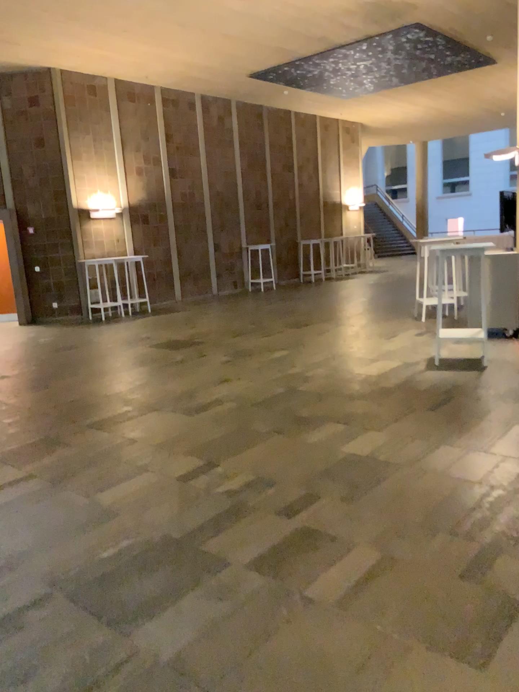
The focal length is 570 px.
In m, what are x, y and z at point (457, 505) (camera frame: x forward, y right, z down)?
(2.94, 1.02, 0.86)

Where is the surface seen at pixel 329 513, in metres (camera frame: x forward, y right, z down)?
(2.96, 0.37, 0.90)

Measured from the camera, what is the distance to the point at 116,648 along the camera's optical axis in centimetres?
209

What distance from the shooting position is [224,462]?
12.1ft

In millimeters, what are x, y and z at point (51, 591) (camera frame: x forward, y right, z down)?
(2439, -879, 1077)

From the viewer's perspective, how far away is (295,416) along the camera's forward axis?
4496mm

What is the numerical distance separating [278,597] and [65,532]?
4.05 feet

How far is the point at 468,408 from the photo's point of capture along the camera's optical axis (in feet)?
14.4

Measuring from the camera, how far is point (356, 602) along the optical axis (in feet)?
7.39

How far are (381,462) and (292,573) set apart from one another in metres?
1.25

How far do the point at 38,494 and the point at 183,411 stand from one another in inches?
62.1

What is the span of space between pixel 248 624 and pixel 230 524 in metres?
0.77

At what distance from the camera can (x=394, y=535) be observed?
2711 millimetres

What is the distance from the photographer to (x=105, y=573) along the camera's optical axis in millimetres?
2547

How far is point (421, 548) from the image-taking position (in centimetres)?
258

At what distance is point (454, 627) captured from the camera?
208 cm

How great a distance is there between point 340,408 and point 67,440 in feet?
6.97
